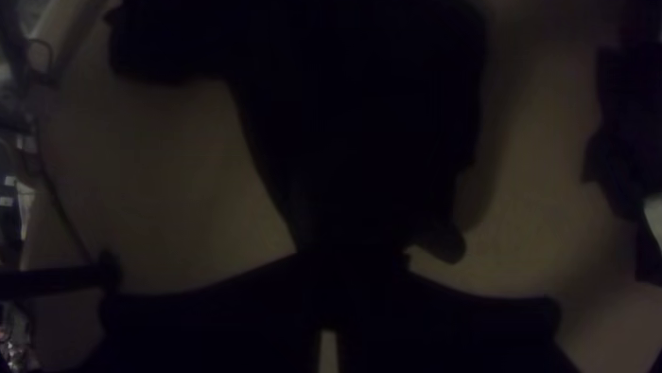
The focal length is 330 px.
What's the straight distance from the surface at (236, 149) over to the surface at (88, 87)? 29.4 cm
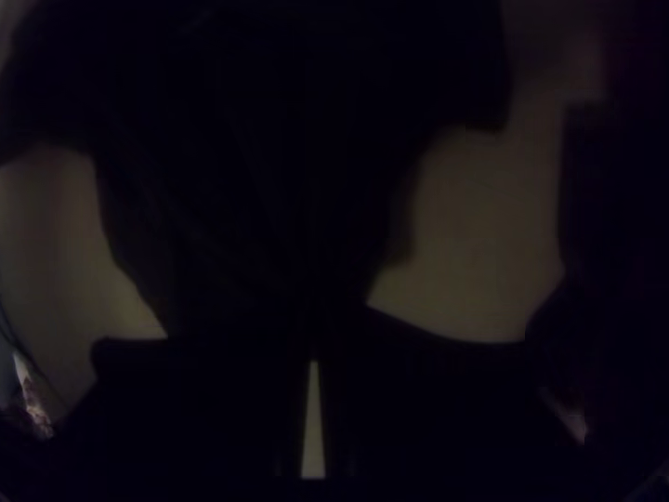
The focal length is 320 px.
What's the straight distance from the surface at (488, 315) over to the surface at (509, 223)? 4.6 cm
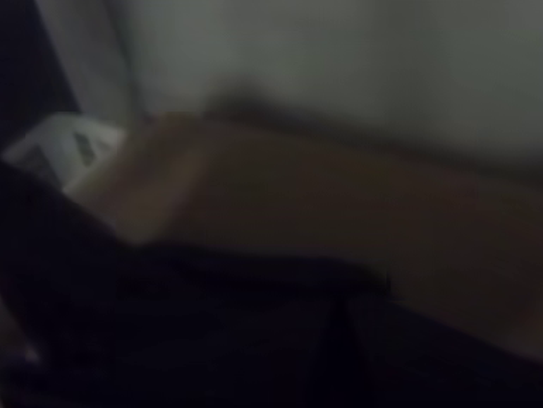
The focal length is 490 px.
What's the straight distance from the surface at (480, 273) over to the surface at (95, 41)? 136.9 cm
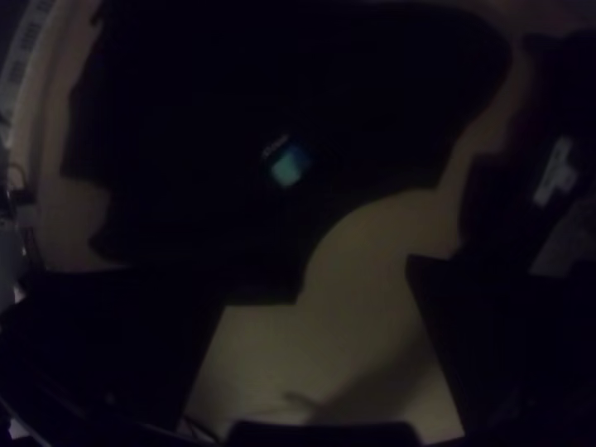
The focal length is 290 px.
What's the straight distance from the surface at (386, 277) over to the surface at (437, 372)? 13.3 cm
